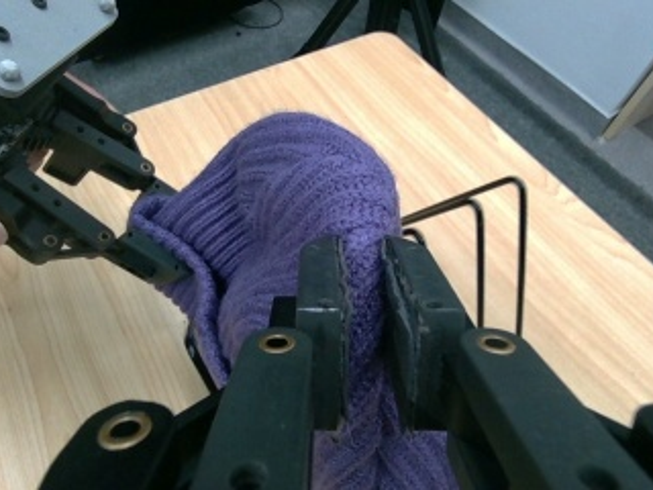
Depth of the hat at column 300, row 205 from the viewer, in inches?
approximately 5.1 in
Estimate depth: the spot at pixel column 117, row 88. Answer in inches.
approximately 54.8 in
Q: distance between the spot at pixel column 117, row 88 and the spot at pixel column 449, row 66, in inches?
approximately 42.9 in
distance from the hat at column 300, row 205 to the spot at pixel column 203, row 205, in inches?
approximately 3.6 in
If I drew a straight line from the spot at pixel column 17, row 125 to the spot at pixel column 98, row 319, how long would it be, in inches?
approximately 7.4 in
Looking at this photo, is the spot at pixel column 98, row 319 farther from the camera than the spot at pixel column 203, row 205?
yes
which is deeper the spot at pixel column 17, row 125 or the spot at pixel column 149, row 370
the spot at pixel column 149, row 370
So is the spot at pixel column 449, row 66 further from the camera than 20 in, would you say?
yes
